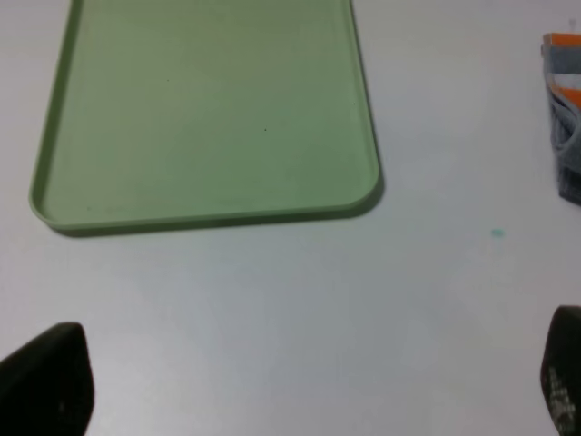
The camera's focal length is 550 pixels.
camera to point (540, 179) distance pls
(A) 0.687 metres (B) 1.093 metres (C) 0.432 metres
(C)
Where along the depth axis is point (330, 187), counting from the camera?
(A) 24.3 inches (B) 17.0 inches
(B)
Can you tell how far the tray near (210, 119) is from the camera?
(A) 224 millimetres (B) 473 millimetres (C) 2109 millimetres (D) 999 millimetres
(B)
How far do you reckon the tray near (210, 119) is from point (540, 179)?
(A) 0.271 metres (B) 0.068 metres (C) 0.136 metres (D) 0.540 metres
(A)
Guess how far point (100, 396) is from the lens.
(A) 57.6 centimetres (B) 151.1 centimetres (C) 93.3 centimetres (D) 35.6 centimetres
(D)
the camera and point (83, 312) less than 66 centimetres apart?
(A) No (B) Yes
(B)
